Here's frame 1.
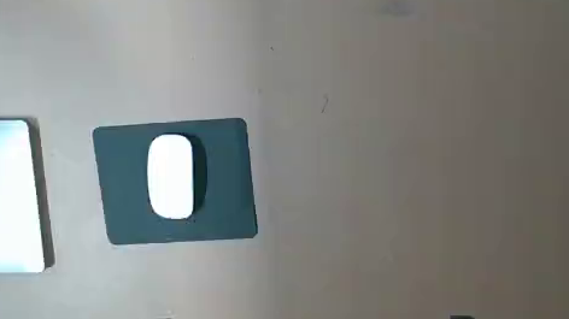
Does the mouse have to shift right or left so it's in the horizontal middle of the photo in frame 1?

right

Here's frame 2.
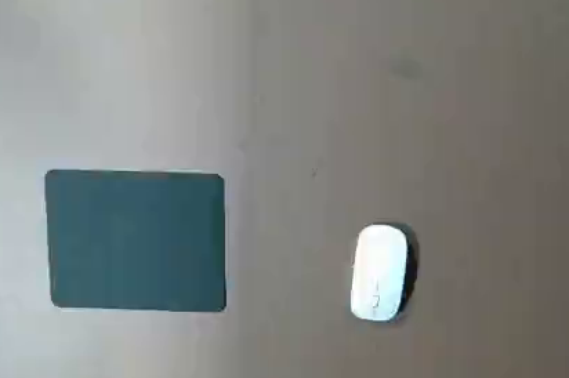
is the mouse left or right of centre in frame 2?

right

